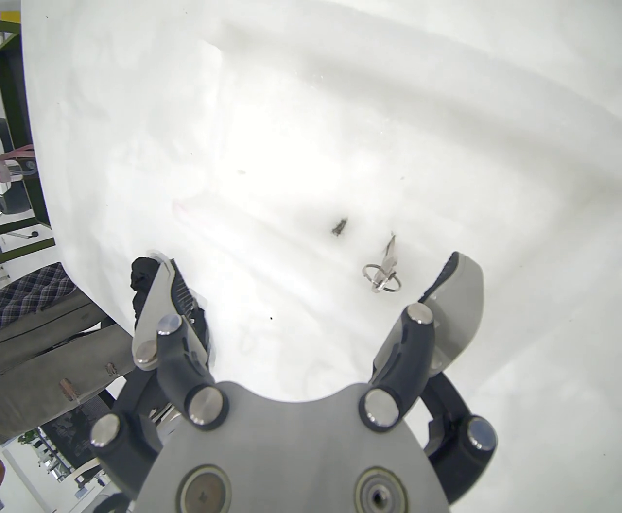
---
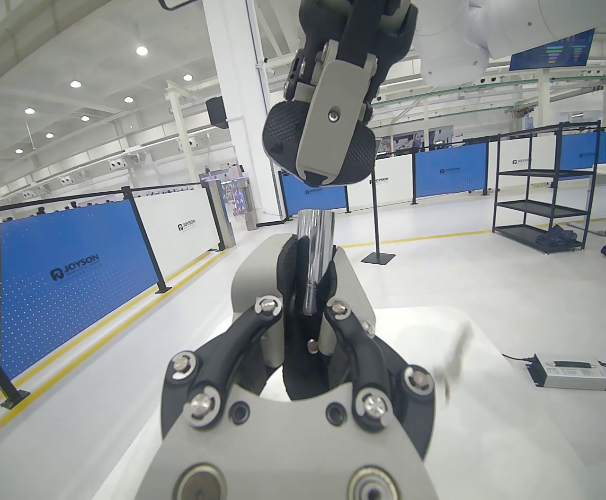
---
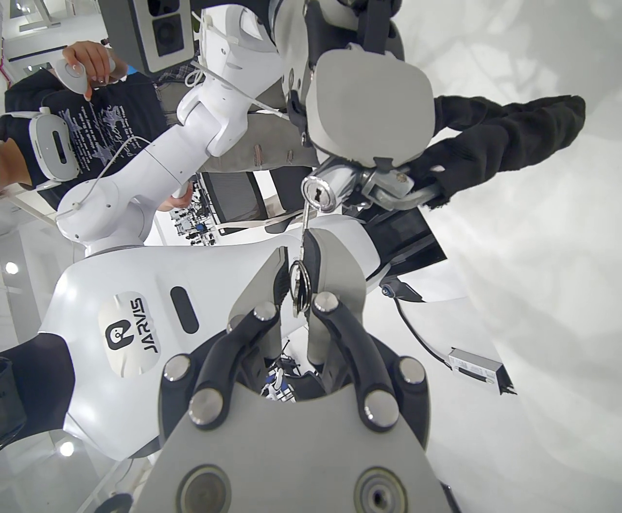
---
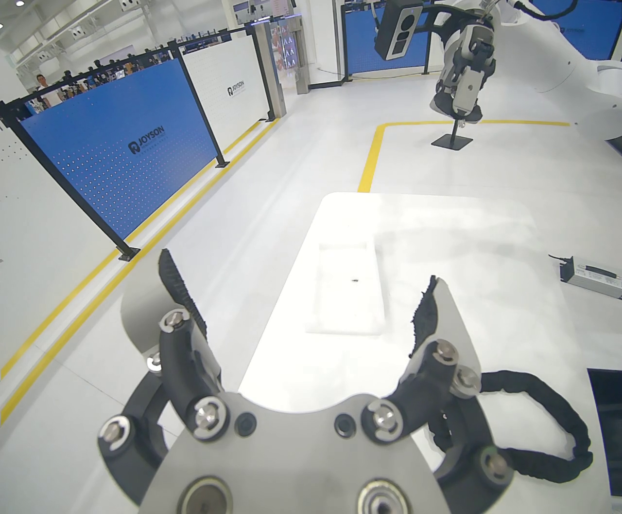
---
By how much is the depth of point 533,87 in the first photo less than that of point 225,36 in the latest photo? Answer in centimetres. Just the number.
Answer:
271.6
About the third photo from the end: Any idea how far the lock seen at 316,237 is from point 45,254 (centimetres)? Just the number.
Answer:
229.2
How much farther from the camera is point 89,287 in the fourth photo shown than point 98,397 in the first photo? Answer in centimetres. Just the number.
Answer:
58.5
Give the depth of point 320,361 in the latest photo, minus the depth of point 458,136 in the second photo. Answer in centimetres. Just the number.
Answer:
-512.3
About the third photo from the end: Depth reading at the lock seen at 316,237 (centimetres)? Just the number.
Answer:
10.5
